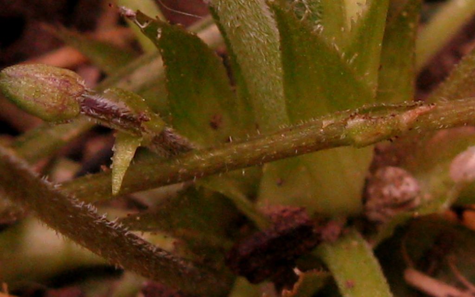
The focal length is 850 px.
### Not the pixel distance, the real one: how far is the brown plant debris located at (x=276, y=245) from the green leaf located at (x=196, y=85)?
About 0.014 m, straight-line.

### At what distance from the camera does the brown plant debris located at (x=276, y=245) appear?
0.067 m, roughly.

